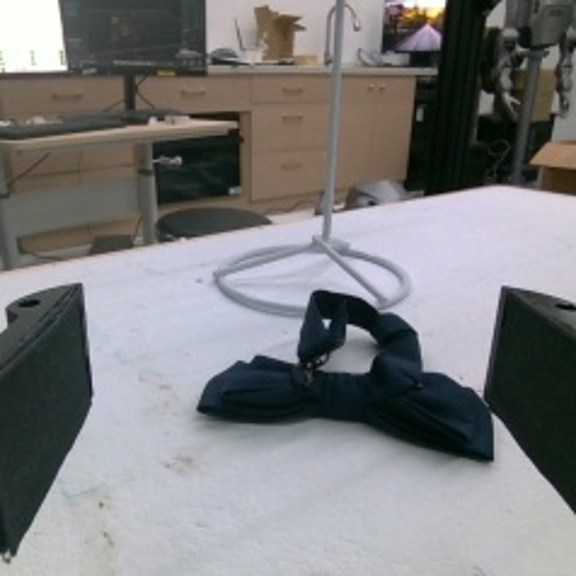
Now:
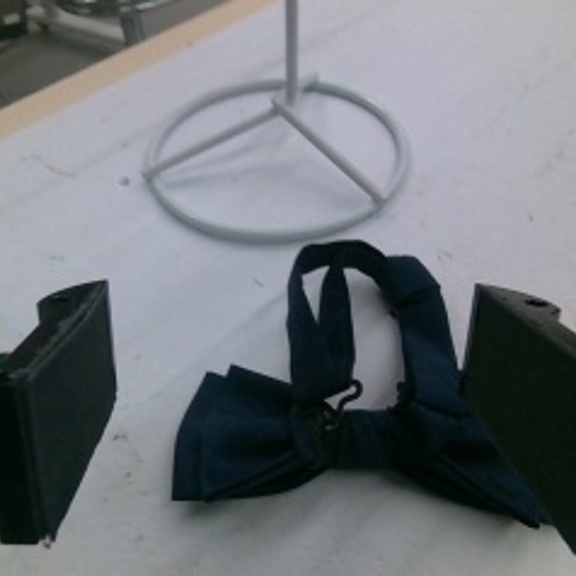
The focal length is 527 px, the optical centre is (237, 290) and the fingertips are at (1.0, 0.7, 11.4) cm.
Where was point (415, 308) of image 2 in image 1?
[395, 344]
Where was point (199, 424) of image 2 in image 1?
[224, 374]
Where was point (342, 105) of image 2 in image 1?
[366, 263]
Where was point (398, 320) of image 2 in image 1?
[381, 352]
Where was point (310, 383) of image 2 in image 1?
[308, 345]
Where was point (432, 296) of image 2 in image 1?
[409, 336]
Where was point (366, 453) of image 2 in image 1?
[346, 396]
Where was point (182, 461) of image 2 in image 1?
[208, 390]
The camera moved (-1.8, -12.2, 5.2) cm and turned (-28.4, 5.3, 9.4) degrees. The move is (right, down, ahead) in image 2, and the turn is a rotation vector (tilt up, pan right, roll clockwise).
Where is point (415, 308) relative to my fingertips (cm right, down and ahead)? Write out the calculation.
Same point in image 1: (395, 344)
Lens distortion: small
Without the rotation = (395, 344) rotated by (28.4, -5.3, -9.4) degrees = (338, 49)
Shift in y = 49 - 308 = -259 px
Pixels from centre = 49 - 290 = -241 px
Depth = (focal length * move down - pixels from centre * move ahead) / shift = (527 * (-12.2) - (-241) * 5.2) / (-259) = (-6429.4 - (-1253.2)) / (-259) = -5176.2 / (-259) = 20.0 cm
Right of the camera = (x - centre x) * depth / focal length = (415 - 237) * 20.0 / 527 = 6.8 cm
Down from the camera = (y - centre y) * depth / focal length = (308 - 290) * 20.0 / 527 = 0.7 cm
From the fingertips = (right, down, depth) - fingertips = (6.8, 0.7, 20.0) - (1.0, 0.7, 11.4) = (5.8, 0.0, 8.6) cm
Is that point where the fingertips would close? no
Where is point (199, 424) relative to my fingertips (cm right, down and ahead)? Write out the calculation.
Same point in image 1: (224, 374)
Lens distortion: small
Without the rotation = (224, 374) rotated by (28.4, -5.3, -9.4) degrees = (165, 111)
Shift in y = 111 - 424 = -313 px
Pixels from centre = 111 - 290 = -179 px
Depth = (focal length * move down - pixels from centre * move ahead) / shift = (527 * (-12.2) - (-179) * 5.2) / (-313) = (-6429.4 - (-930.8)) / (-313) = -5498.6 / (-313) = 17.6 cm
Right of the camera = (x - centre x) * depth / focal length = (199 - 237) * 17.6 / 527 = -1.3 cm
Down from the camera = (y - centre y) * depth / focal length = (424 - 290) * 17.6 / 527 = 4.5 cm
From the fingertips = (right, down, depth) - fingertips = (-1.3, 4.5, 17.6) - (1.0, 0.7, 11.4) = (-2.3, 3.8, 6.2) cm
Is that point where the fingertips would close? no
